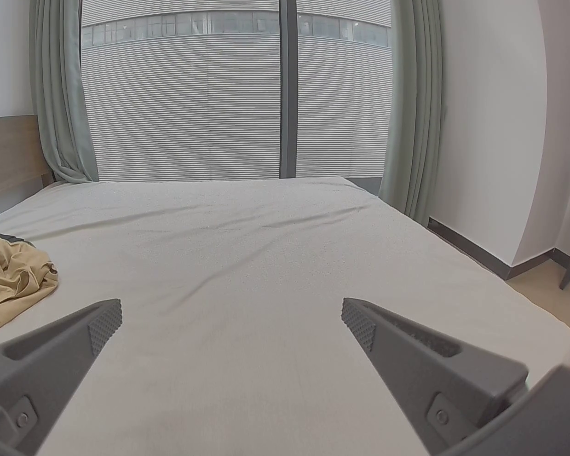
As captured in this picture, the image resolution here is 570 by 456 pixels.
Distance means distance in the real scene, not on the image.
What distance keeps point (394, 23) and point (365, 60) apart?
1.084 feet

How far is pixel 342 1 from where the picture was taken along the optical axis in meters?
1.148

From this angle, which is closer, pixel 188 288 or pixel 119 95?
pixel 188 288

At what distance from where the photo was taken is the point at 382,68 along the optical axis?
1.388m

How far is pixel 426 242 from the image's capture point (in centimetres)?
81.4

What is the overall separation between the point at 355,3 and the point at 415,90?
0.704 metres

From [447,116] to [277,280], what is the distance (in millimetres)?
1706

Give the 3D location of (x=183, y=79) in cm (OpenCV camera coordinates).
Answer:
(-60.4, -91.7, 120.0)

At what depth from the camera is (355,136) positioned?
1.544 meters

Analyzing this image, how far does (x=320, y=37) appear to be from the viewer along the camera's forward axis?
1221 mm

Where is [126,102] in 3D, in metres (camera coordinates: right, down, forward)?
(-0.983, -0.774, 1.140)

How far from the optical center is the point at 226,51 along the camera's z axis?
120.2 centimetres

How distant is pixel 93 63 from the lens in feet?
3.128

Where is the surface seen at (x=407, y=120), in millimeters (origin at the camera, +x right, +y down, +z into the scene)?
(845, -664, 1437)

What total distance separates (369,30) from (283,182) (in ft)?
3.954

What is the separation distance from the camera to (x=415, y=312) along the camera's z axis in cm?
51.1

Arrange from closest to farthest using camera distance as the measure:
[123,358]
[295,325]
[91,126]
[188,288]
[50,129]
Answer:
[123,358], [295,325], [188,288], [50,129], [91,126]

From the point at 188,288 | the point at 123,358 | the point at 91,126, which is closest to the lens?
the point at 123,358

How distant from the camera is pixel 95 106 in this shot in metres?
1.078

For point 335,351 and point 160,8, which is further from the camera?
point 160,8

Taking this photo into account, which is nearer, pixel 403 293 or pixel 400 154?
pixel 403 293

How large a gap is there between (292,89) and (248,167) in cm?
58.3

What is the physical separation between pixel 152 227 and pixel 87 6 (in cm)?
159.8
